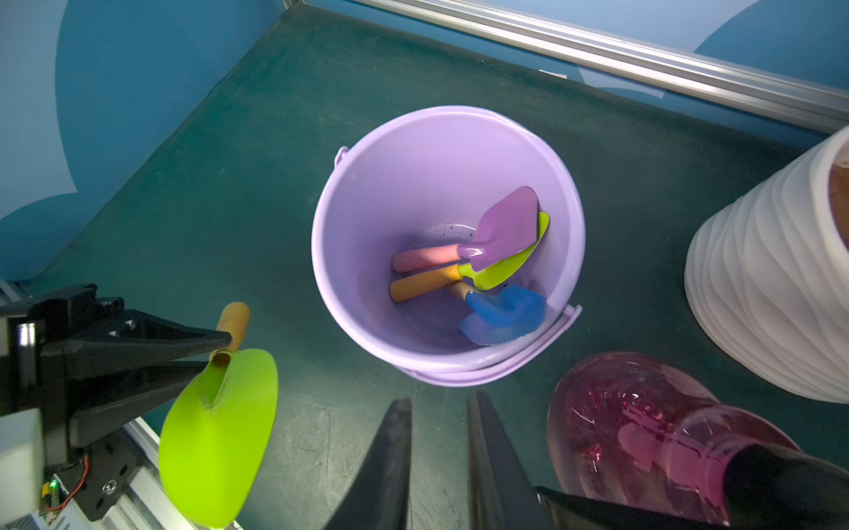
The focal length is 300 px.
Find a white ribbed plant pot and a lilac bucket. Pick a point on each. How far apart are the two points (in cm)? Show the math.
White ribbed plant pot: pixel (767, 256), depth ≈ 24.0 cm
Lilac bucket: pixel (414, 184), depth ≈ 32.6 cm
Gap across the image ≈ 29.9 cm
Depth gap = 32.6 - 24.0 = 8.6 cm
Total distance = √(gap across the image² + depth gap²) = √(29.9² + 8.6²) = 31.1 cm
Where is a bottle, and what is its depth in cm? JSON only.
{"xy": [650, 446], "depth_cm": 19.3}
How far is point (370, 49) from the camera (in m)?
0.58
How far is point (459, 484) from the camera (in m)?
0.32
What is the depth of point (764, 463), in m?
0.14
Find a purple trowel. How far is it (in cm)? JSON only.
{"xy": [505, 234], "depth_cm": 28.6}
